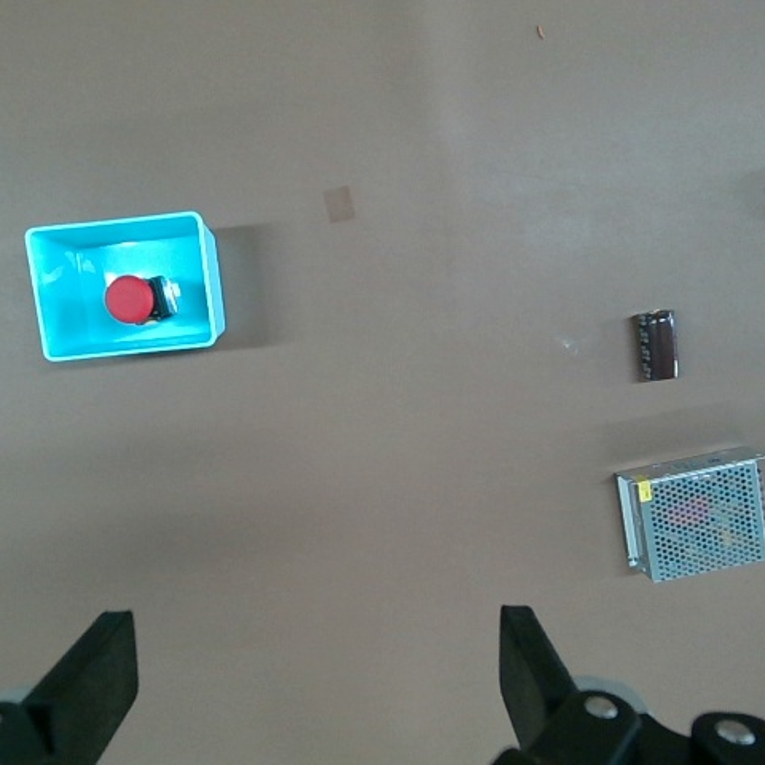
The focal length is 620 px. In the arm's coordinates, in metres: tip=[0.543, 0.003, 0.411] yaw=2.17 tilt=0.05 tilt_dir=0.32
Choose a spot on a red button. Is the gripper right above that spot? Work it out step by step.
Red button: pixel (129, 302)
Spot straight below the gripper: (356, 392)
Offset right in the picture ≈ -0.178 m
Offset up in the picture ≈ 0.087 m
Picture right, in the arm's axes = (cos(yaw), sin(yaw)) = (cos(2.17), sin(2.17)) = (-0.564, 0.826)
Picture up, in the arm's axes = (-sin(yaw), cos(yaw)) = (-0.826, -0.564)
Move = offset right × picture right + offset up × picture up = -0.178 × (-0.564, 0.826) + 0.087 × (-0.826, -0.564) = (0.029, -0.196) m
Goal = tip + move = (0.543, 0.003) + (0.029, -0.196) = (0.572, -0.193) m
Length of the move = √(0.029² + (-0.196)²) = 0.198 m
Lined up (within 0.02 m)? 0.198 ≥ 0.02, so no
